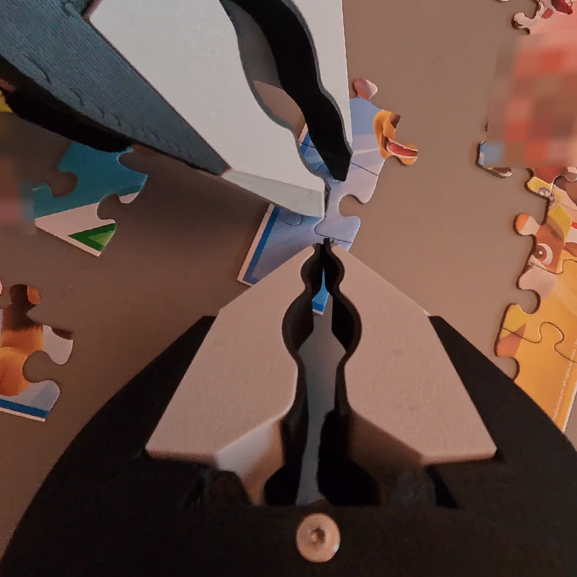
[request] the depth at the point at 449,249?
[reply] About 157 millimetres.
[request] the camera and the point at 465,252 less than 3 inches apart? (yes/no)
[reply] No.
